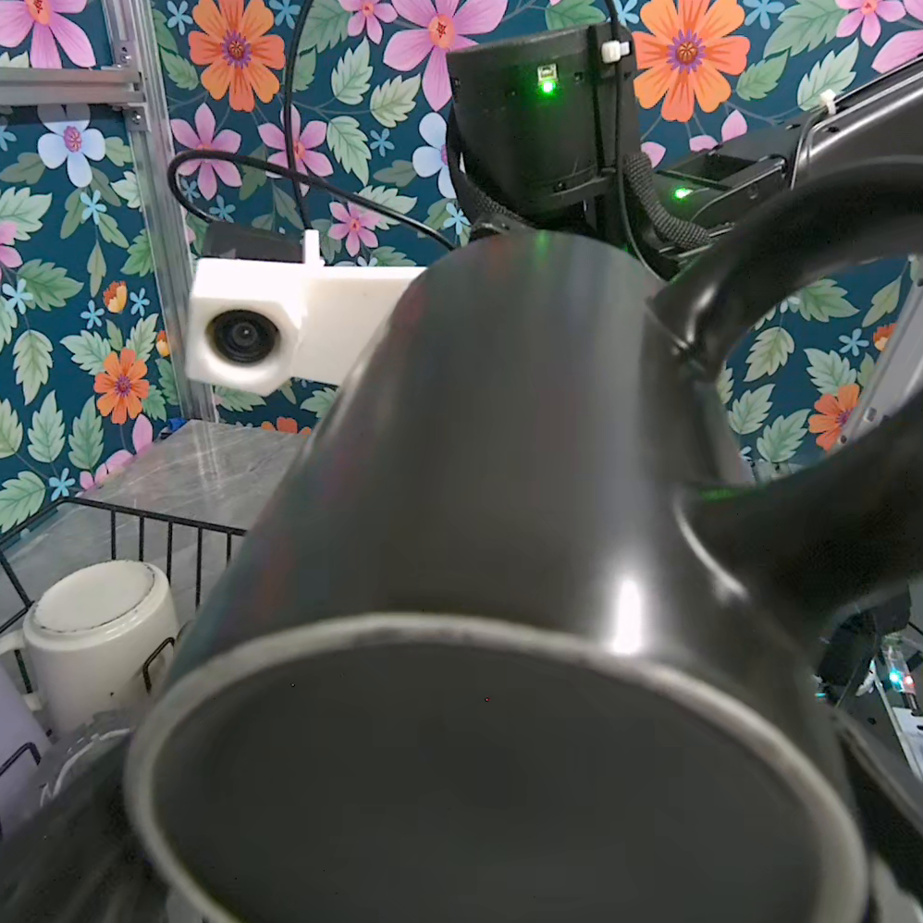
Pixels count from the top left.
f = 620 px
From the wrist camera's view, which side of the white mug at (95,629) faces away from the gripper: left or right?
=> Left
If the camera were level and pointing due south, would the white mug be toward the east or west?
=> East
